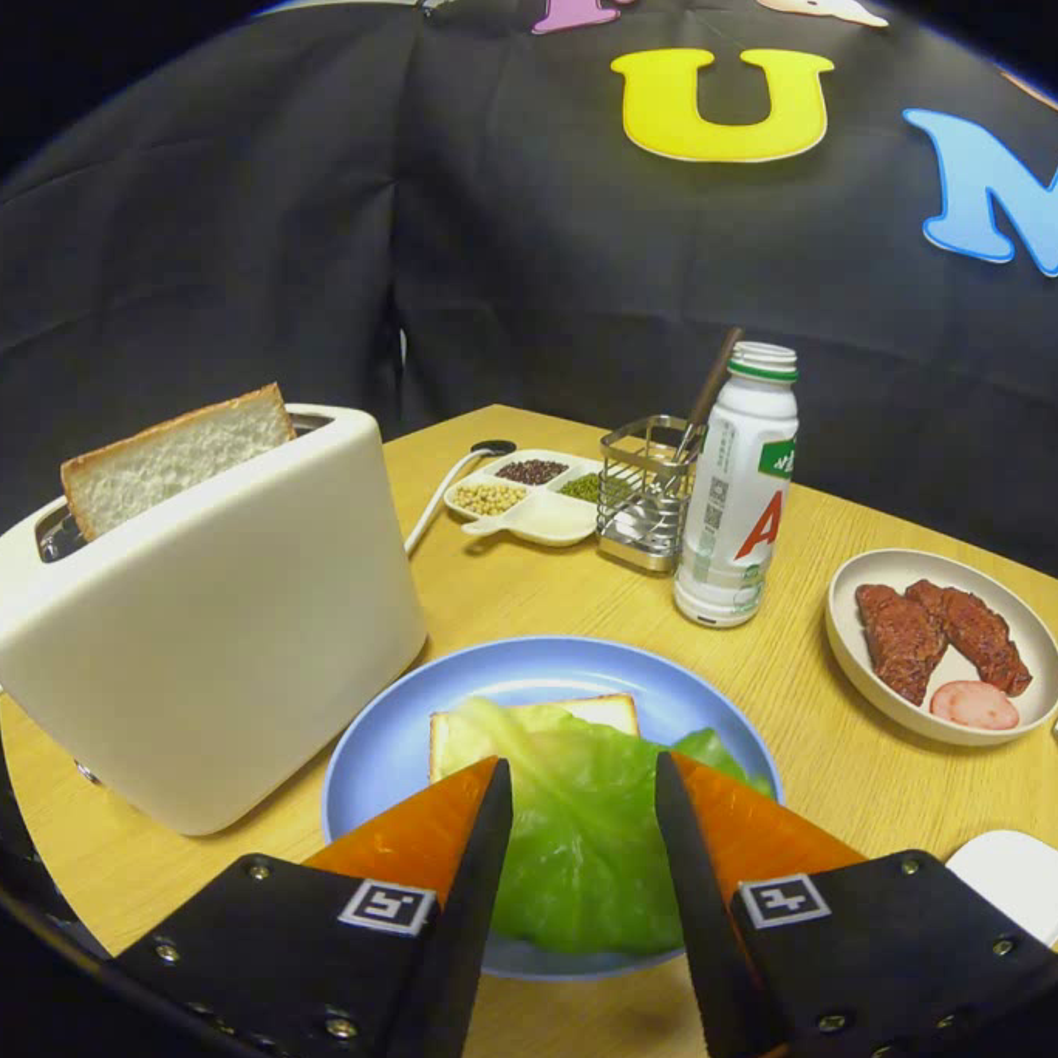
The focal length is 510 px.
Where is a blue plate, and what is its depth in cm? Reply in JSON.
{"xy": [396, 754], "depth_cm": 22.9}
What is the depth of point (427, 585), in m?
0.385
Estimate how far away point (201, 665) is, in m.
0.156
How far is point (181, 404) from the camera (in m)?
0.587
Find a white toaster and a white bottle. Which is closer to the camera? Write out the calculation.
White toaster: at (234, 655), depth ≈ 17.1 cm
White bottle: at (737, 492), depth ≈ 28.2 cm
Comparison: 17.1 < 28.2
Closer: white toaster
